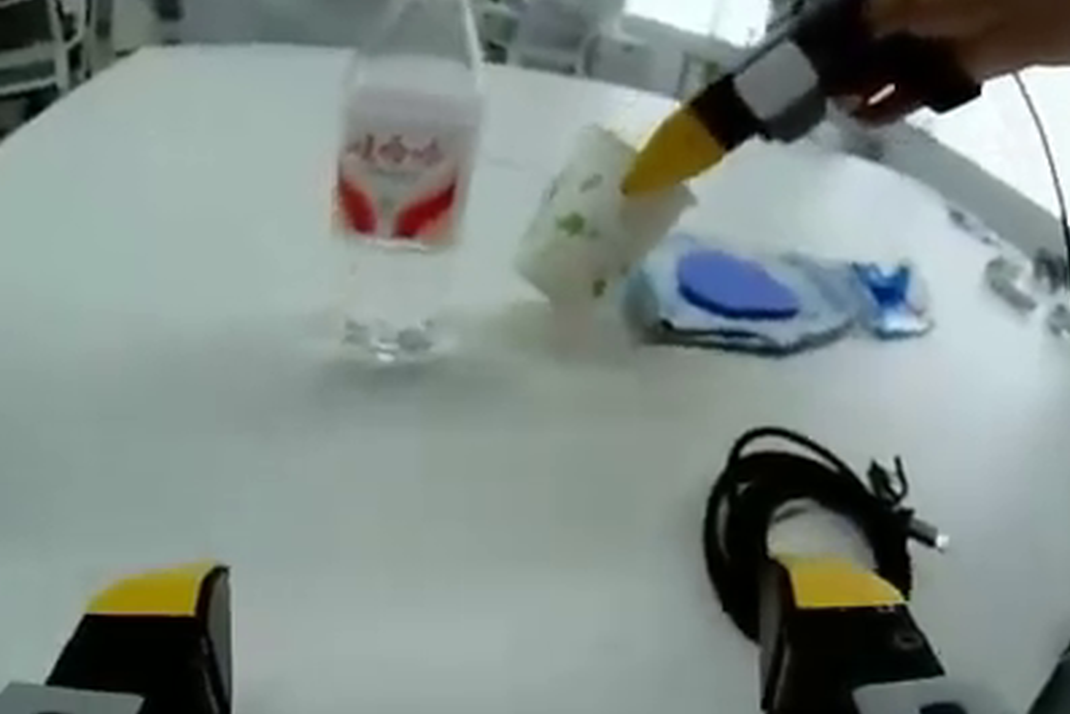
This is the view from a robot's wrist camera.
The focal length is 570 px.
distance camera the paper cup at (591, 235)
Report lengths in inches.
10.3 inches

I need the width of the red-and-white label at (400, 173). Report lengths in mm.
47 millimeters

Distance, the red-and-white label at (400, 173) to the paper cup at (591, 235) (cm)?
10.2 centimeters

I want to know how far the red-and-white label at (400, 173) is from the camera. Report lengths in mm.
200 millimeters

